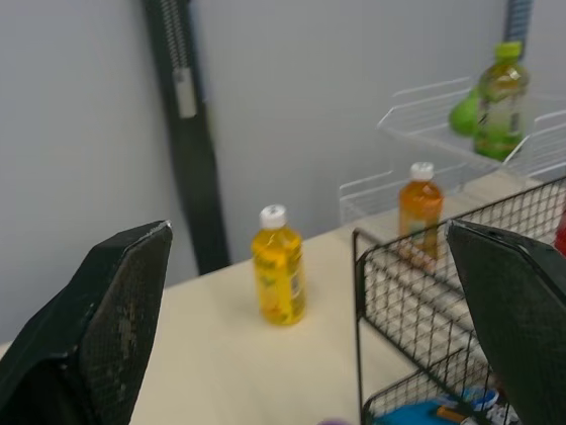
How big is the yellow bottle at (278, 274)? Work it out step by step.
Real size ≈ 15.4 cm
Opposite edges: (273, 205), (283, 324)
Size in pixels = √((283 - 273)² + (324 - 205)²) = 119 px
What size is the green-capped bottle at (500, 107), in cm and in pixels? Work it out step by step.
Real size ≈ 14.8 cm
Opposite edges: (496, 159), (507, 43)
Size in pixels = √((507 - 496)² + (159 - 43)²) = 117 px
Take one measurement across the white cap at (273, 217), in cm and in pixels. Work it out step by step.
Real size ≈ 3.0 cm
Opposite edges: (260, 217), (285, 217)
Size in pixels = 285 - 260 = 25 px
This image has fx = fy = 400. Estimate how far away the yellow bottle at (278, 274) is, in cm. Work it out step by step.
Depth = focal length × real size / size in pixels = 400 × 15.4 / 119 = 51.8 cm
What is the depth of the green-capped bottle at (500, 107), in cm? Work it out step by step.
Depth = focal length × real size / size in pixels = 400 × 14.8 / 117 = 50.6 cm
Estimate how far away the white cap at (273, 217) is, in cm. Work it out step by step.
Depth = focal length × real size / size in pixels = 400 × 3.0 / 25 = 48.0 cm
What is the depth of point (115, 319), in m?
0.07
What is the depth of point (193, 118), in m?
0.67
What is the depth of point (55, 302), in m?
0.06
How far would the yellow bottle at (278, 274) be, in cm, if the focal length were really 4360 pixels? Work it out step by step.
Depth = focal length × real size / size in pixels = 4360 × 15.4 / 119 = 564.2 cm
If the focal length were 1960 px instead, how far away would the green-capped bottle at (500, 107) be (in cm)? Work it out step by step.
Depth = focal length × real size / size in pixels = 1960 × 14.8 / 117 = 247.9 cm
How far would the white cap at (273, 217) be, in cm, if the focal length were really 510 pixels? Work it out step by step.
Depth = focal length × real size / size in pixels = 510 × 3.0 / 25 = 61.2 cm
